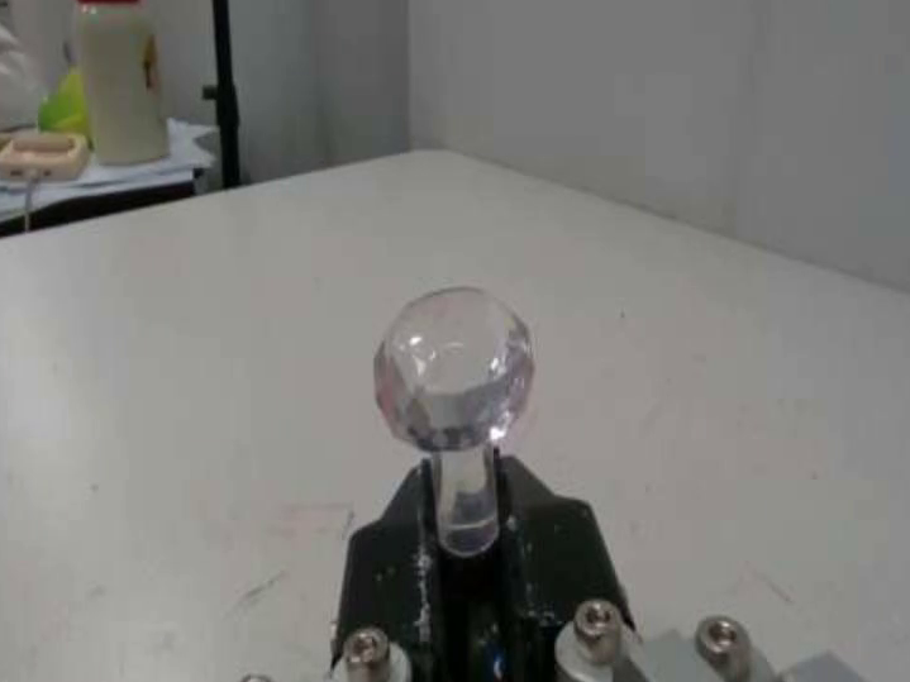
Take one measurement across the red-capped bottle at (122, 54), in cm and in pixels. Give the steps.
Actual size ≈ 8.8 cm
Edge pixels: (77, 62), (154, 50)
Apparent size = sqrt((154 - 77)^2 + (62 - 50)^2) = 78 px
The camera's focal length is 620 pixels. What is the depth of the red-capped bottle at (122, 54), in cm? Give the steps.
Distance = focal length * actual size / apparent size = 620 * 8.8 / 78 = 69.9 cm
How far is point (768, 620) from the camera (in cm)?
17.5
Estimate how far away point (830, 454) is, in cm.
23.2
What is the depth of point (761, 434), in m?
0.241
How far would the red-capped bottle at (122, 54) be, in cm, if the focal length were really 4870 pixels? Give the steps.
Distance = focal length * actual size / apparent size = 4870 * 8.8 / 78 = 549.4 cm
